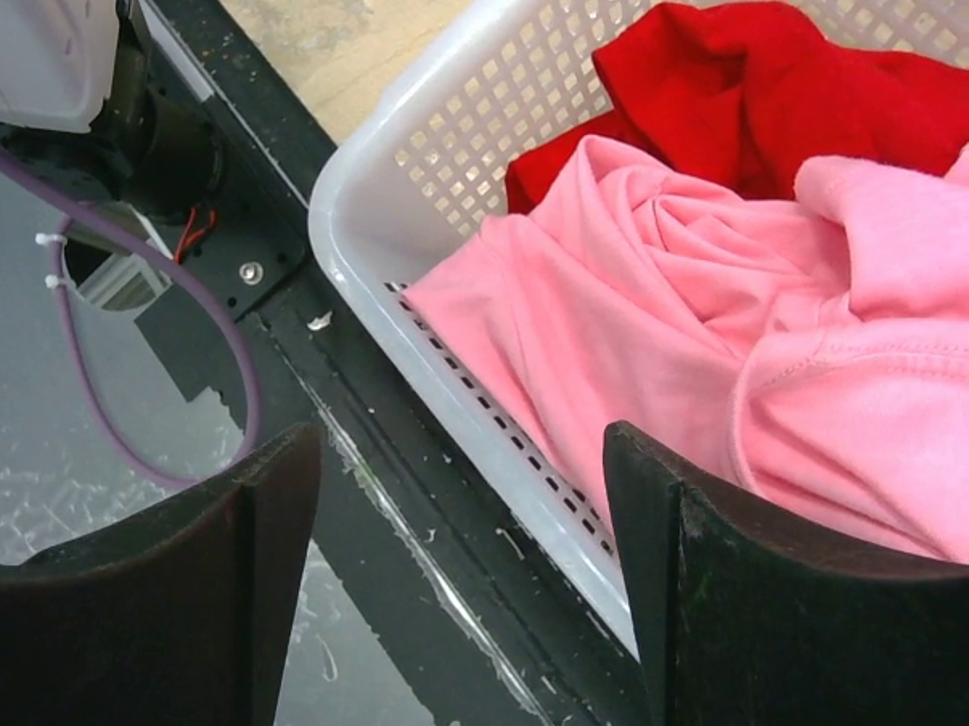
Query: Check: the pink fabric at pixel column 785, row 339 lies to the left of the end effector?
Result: No.
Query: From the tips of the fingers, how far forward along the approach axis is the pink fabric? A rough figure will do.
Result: 4 cm.
